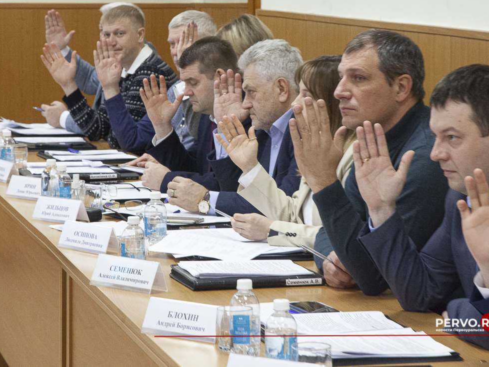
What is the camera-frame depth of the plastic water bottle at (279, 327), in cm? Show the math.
Edge pixels: (281, 298), (281, 359)
Physical size across the line of sight ~ 10.3 cm
Size in pixels = 359 - 298 = 61 px
Focal length ~ 1440 px
Depth = focal length * physical size / size in pixels = 1440 * 10.3 / 61 = 243.1 cm
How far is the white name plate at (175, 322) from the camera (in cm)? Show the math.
Edge pixels: (145, 315), (215, 325)
Physical size across the line of sight ~ 13.6 cm
Size in pixels = sqrt((215 - 145)**2 + (325 - 315)**2) = 71 px
Depth = focal length * physical size / size in pixels = 1440 * 13.6 / 71 = 275.8 cm
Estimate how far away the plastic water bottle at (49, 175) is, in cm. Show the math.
Edge pixels: (51, 158), (44, 195)
Physical size across the line of sight ~ 13.6 cm
Size in pixels = sqrt((51 - 44)**2 + (195 - 158)**2) = 38 px
Depth = focal length * physical size / size in pixels = 1440 * 13.6 / 38 = 515.4 cm
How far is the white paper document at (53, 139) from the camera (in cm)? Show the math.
Edge pixels: (14, 140), (84, 140)
Physical size across the line of sight ~ 38.1 cm
Size in pixels = 84 - 14 = 70 px
Depth = focal length * physical size / size in pixels = 1440 * 38.1 / 70 = 783.8 cm
